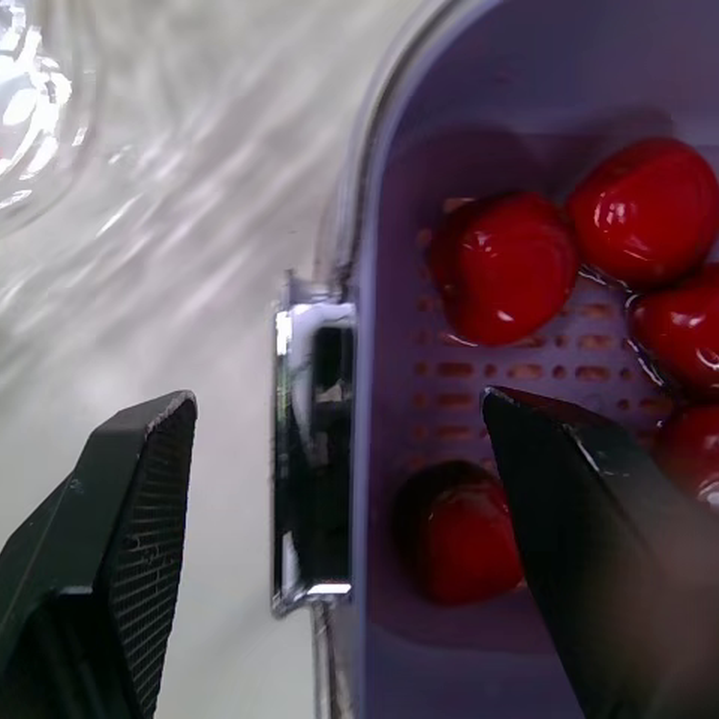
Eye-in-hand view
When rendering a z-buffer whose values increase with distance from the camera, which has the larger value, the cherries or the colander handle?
the cherries
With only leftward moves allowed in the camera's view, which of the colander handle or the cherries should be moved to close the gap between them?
the cherries
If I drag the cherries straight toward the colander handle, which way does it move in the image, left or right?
left
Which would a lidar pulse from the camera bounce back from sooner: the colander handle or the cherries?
the colander handle
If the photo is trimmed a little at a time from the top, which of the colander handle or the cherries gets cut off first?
the cherries
